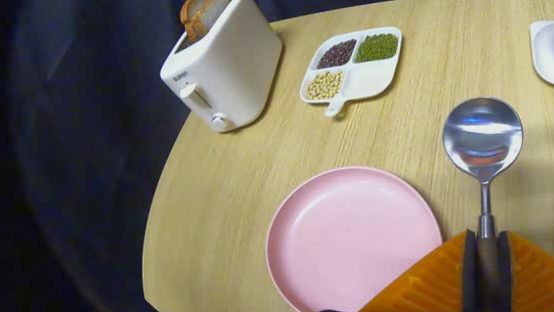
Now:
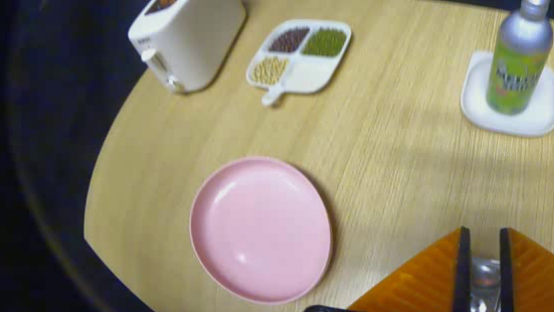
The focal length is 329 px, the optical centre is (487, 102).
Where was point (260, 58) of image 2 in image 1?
[312, 77]
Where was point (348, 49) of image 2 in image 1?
[402, 49]
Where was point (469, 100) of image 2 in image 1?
[543, 66]
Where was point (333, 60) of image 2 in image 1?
[391, 61]
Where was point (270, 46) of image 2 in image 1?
[319, 64]
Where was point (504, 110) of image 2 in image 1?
out of view
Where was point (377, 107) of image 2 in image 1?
[451, 93]
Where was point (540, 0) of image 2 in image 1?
out of view
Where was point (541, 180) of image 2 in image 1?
out of view
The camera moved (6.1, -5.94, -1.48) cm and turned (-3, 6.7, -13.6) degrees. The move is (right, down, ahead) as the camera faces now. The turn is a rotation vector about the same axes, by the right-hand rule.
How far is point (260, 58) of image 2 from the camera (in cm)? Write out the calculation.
In image 1: (312, 77)
Lens distortion: too large to triangulate
Estimated depth ≈ 44.4 cm
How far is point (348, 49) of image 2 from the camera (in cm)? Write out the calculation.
In image 1: (402, 49)
Lens distortion: too large to triangulate
Estimated depth ≈ 49.1 cm
